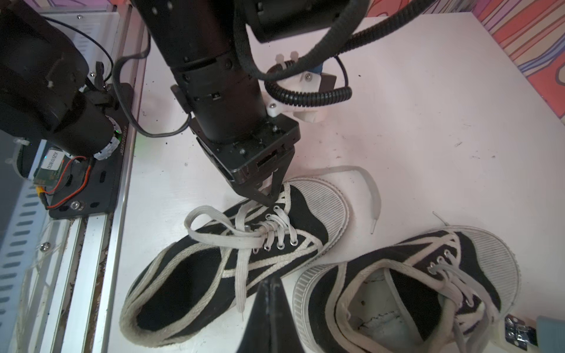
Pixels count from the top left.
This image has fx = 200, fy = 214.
If the gripper had to move its fingertip point to the shoe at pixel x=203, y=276, what x, y, z displacement in millimetres along the camera axes (x right, y down, z forward) would that be?
-65, 35, 87

where's the white shoelace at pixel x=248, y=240 relative to the fingertips? xyz in millimetres, axes x right, y down, z forward
-22, 1, 74

